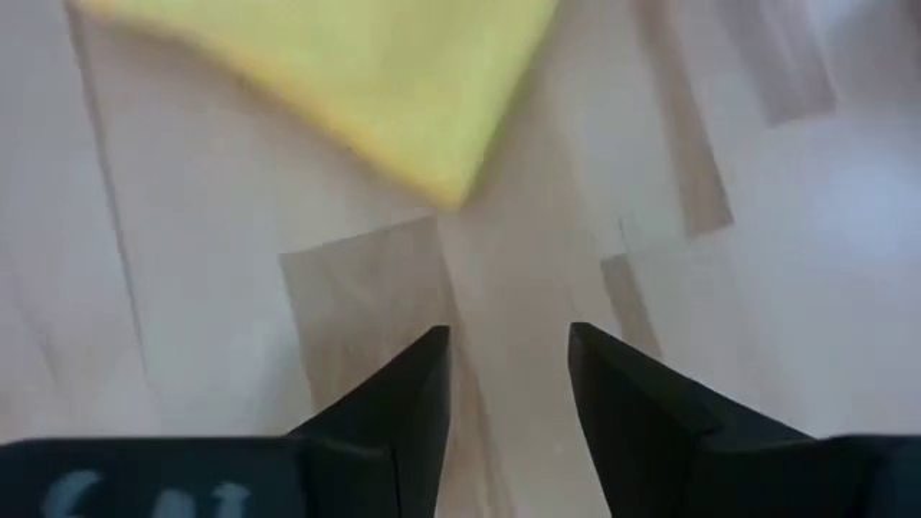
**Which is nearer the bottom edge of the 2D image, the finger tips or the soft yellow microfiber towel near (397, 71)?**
the finger tips

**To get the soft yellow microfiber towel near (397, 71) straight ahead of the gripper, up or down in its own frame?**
up

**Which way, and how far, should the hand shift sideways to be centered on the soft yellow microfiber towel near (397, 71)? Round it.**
left 3 cm

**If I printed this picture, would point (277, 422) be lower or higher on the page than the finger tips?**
lower

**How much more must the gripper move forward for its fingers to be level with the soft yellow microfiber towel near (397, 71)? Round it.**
5 cm

